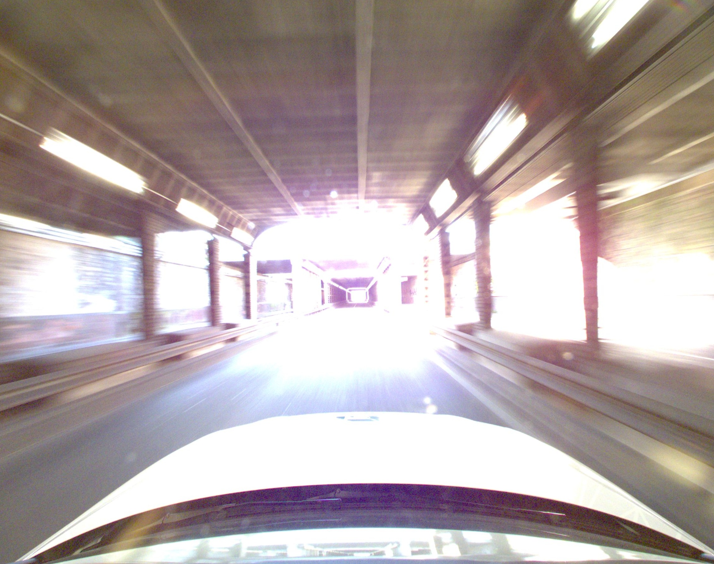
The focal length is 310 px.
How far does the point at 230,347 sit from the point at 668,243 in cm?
1330

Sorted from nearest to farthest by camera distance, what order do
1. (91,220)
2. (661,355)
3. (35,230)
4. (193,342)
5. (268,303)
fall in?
(661,355), (193,342), (35,230), (91,220), (268,303)

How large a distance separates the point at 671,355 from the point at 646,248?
16.5 feet

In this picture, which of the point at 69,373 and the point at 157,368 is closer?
the point at 69,373

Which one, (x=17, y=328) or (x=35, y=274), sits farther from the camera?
(x=35, y=274)

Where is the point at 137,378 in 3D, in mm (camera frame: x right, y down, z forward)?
(-4120, 1794, 5827)

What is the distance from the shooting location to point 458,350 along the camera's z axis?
7.71 m

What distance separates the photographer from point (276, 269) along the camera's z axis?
32.6 metres

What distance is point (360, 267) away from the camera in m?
32.5

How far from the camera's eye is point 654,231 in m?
9.45

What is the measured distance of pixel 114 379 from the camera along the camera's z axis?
5.51 meters

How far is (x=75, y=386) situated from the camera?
4789 millimetres

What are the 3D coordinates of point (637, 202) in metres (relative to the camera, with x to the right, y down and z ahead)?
(8.92, -2.47, 9.99)

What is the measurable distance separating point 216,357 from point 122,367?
117 inches

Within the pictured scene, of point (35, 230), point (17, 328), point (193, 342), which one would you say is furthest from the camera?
point (35, 230)

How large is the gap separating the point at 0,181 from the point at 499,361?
756 cm

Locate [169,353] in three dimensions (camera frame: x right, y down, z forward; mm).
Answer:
(-4196, 1599, 6943)

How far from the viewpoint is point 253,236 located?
13833 millimetres

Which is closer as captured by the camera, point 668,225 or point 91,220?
point 668,225

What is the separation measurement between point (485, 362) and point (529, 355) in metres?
1.35

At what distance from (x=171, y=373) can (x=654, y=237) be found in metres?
13.6

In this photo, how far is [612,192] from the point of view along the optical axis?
3.76 metres

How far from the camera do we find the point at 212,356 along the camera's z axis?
827 cm
